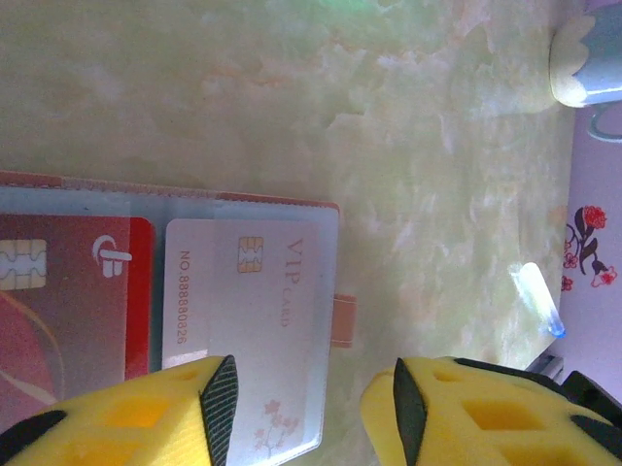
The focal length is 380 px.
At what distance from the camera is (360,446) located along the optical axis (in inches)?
7.76

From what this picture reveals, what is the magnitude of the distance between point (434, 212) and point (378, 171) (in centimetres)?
6.3

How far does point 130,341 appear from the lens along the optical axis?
0.100m

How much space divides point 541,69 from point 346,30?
0.936 feet

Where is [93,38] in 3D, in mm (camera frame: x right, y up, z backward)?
(-56, 50, -98)

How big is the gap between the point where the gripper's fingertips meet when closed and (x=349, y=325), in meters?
0.087

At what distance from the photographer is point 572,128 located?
1.496ft

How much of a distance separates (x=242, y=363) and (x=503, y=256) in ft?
0.894

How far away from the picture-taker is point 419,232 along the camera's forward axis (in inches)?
8.68

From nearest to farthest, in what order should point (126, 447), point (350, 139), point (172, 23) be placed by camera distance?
point (126, 447) < point (172, 23) < point (350, 139)

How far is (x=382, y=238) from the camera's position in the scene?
19.5 cm

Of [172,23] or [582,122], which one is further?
[582,122]

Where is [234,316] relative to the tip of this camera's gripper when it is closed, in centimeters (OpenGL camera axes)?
(-2.5, 0.3, -2.4)

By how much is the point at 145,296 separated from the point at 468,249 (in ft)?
0.758

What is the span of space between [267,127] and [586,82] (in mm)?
362

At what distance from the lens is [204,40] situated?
0.119 meters

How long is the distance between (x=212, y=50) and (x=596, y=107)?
1.326ft

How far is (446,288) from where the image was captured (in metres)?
0.252

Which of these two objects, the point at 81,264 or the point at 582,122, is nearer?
the point at 81,264

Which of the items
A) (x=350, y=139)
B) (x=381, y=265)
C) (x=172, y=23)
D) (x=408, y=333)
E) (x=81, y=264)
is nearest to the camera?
(x=81, y=264)

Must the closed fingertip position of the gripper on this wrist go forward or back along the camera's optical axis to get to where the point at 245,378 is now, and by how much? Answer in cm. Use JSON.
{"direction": "forward", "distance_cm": 2.9}

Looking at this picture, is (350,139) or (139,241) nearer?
(139,241)

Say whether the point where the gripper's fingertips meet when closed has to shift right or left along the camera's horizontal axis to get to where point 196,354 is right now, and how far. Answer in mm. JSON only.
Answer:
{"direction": "left", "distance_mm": 35}

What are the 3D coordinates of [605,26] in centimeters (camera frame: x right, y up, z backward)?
(25.9, 18.1, -33.4)

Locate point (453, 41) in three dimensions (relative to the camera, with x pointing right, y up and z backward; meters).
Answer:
(0.087, 0.117, -0.231)

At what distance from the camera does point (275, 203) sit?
0.461 feet

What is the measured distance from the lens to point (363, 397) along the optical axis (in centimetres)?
12.1
